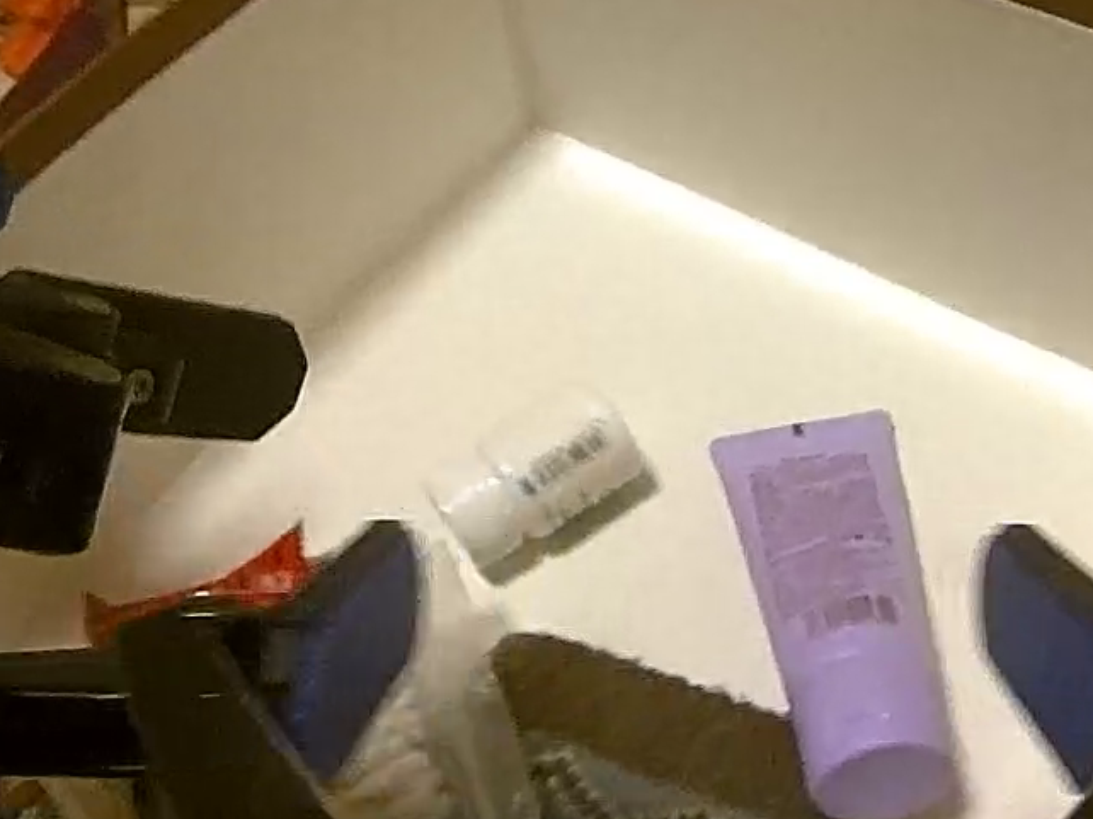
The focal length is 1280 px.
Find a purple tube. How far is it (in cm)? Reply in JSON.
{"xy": [840, 596], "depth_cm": 24.9}
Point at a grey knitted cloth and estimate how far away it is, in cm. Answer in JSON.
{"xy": [686, 784], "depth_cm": 23.1}
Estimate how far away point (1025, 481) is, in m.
0.296
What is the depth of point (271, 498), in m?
0.314
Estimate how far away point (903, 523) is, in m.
0.277
